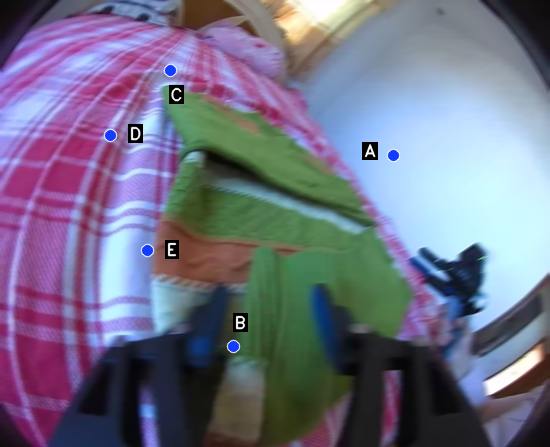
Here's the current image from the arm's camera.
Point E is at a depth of 10.6 cm.
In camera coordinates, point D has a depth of 13.4 cm.
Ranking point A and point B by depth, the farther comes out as point A.
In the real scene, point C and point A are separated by 166.7 cm, point to point.
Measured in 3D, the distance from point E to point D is 12.6 cm.
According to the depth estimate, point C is 28.4 cm from the camera.
